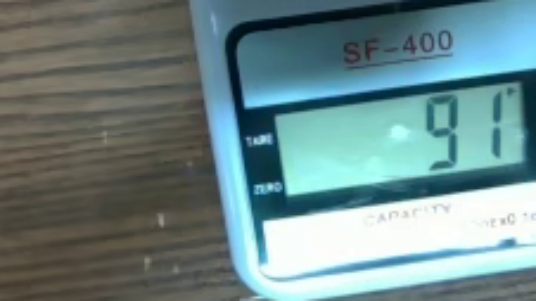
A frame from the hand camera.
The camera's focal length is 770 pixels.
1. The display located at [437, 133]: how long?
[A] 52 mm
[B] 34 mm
[A] 52 mm
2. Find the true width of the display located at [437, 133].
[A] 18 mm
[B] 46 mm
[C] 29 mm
[A] 18 mm
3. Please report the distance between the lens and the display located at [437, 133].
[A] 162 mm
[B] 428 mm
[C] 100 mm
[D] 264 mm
[A] 162 mm
